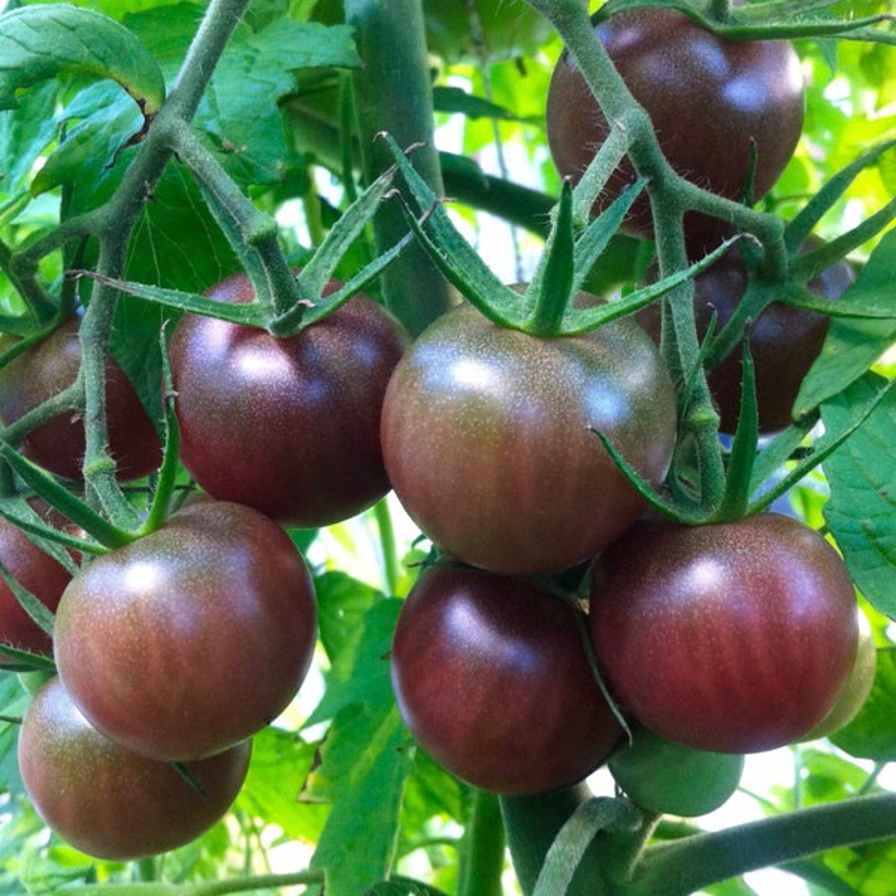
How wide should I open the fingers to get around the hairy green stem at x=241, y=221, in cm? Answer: 0.5
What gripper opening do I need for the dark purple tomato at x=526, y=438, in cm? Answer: 3.1
